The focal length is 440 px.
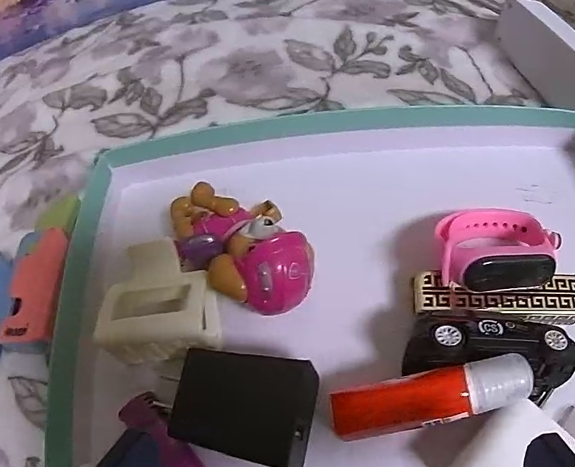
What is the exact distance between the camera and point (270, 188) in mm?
241

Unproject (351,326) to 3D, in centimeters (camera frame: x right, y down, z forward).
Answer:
(2.8, 4.1, 19.2)

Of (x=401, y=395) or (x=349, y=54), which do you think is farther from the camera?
(x=349, y=54)

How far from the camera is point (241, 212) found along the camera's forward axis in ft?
0.672

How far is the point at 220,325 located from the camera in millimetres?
201

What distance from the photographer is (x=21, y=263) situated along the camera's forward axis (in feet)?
0.730

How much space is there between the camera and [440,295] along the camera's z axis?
0.177 m

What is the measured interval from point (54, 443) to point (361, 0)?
39.3 centimetres

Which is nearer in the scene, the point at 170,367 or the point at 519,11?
the point at 170,367

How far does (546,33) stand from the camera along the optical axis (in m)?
0.244

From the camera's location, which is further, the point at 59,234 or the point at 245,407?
the point at 59,234

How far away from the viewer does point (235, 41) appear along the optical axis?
1.099ft

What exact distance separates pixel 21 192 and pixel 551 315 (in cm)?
33.7

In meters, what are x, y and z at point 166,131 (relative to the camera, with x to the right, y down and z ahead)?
(-0.082, -0.070, 0.286)

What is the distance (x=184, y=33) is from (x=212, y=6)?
5.4 cm

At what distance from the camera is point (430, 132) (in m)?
0.236

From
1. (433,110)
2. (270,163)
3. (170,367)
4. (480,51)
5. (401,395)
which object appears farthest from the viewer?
(480,51)

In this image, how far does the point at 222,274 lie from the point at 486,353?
0.109 metres

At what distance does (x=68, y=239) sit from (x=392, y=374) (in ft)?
0.632

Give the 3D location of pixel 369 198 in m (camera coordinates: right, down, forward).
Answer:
(0.043, -0.019, 0.229)

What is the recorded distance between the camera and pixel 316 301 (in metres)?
0.201

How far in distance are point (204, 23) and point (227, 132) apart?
18.4cm

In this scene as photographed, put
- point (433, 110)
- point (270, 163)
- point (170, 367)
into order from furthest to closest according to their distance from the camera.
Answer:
1. point (270, 163)
2. point (433, 110)
3. point (170, 367)
